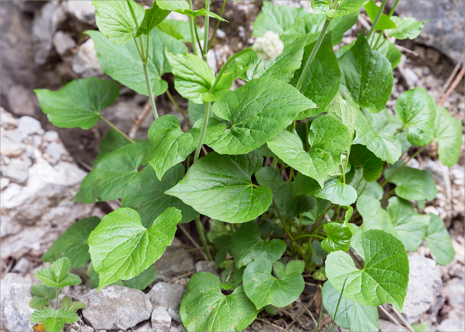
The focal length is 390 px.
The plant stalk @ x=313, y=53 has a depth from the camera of 0.391 m.
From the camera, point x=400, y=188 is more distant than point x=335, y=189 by 0.144 m.
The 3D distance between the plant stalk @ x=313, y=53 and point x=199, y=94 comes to 0.139 m.
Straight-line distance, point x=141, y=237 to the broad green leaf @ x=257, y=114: 0.163 m.
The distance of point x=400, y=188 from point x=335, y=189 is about 0.192 m.
